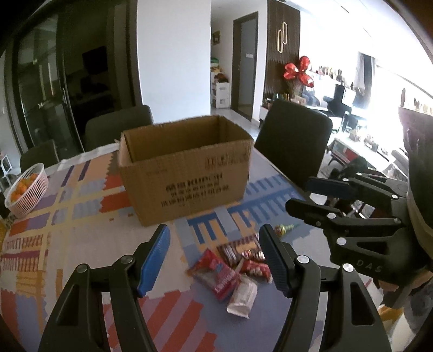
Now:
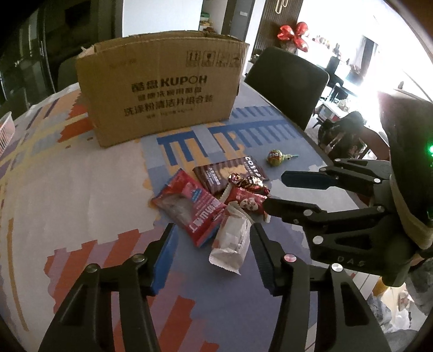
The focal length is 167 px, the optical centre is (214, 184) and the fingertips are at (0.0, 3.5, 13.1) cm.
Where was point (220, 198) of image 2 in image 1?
[236, 269]
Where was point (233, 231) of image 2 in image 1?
[243, 292]
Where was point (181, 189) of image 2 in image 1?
[209, 264]
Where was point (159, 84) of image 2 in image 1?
[186, 184]
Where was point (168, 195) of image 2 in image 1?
[199, 268]
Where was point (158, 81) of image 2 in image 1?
[185, 182]
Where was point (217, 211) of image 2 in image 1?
[233, 278]
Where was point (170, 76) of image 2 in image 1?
[194, 178]
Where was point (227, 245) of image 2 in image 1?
[239, 301]
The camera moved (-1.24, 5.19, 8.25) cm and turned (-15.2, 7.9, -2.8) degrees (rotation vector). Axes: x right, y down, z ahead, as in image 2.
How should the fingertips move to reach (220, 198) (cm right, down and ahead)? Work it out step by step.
Same point in image 1: (236, 269)
Lens distortion: too large to triangulate
Estimated depth ≈ 18.3 cm
Right of the camera = (x − centre x) × depth ÷ focal length = (220 − 214) × 18.3 ÷ 167 = 0.7 cm
Down from the camera = (y − centre y) × depth ÷ focal length = (198 − 184) × 18.3 ÷ 167 = 1.5 cm
Offset = (right, down, depth) − fingertips = (0.7, 1.5, 18.3) − (0.0, 3.5, 13.1) = (0.7, -2.0, 5.2) cm
Between the fingers? no
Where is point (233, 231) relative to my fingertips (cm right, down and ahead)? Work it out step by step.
Same point in image 1: (243, 292)
Lens distortion: too large to triangulate
Estimated depth ≈ 14.2 cm
Right of the camera = (x − centre x) × depth ÷ focal length = (233 − 214) × 14.2 ÷ 167 = 1.6 cm
Down from the camera = (y − centre y) × depth ÷ focal length = (231 − 184) × 14.2 ÷ 167 = 4.0 cm
Offset = (right, down, depth) − fingertips = (1.6, 4.0, 14.2) − (0.0, 3.5, 13.1) = (1.6, 0.5, 1.1) cm
Between the fingers? maybe
